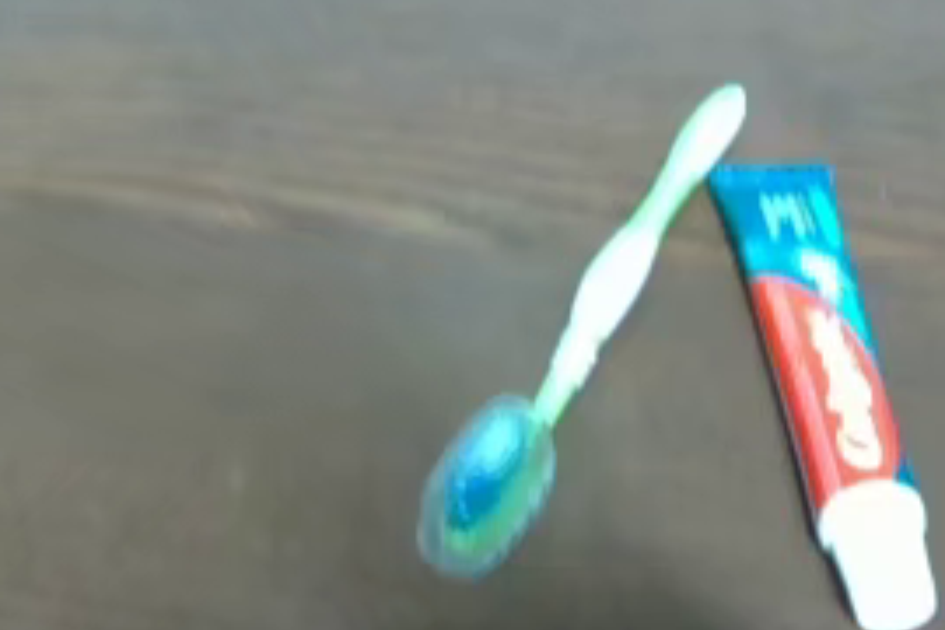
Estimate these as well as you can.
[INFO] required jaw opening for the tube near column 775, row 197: 0.023 m
